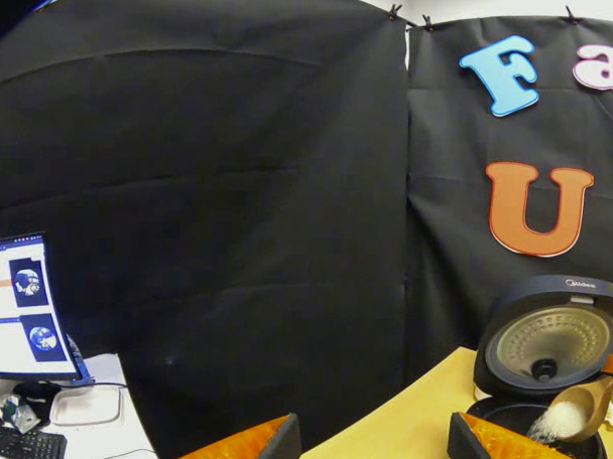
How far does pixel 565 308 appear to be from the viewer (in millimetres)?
267

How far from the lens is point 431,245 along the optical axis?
952 mm

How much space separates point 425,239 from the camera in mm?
965

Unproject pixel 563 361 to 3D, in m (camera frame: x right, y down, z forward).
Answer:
(0.346, 0.198, 0.301)

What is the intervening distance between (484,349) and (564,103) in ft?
2.781

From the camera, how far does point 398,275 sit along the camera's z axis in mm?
970

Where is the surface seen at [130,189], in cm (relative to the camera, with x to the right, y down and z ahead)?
(-41.2, -12.0, 66.5)

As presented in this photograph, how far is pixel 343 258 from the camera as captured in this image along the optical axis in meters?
0.888

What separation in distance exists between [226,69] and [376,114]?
0.467 m

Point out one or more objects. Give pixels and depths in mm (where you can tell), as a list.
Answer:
- wooden spoon [586,400]
- rice cooker [525,400]: 337 mm

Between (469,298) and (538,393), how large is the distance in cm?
53.9

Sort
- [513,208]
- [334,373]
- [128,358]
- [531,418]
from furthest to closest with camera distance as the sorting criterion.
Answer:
[334,373] → [513,208] → [128,358] → [531,418]

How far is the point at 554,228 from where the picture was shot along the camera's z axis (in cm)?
67.6

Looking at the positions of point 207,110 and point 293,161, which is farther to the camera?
point 293,161

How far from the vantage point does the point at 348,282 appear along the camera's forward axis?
89.7 cm

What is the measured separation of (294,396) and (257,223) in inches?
22.37

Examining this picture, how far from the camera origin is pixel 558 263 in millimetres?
659

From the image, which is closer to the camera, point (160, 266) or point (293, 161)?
point (160, 266)
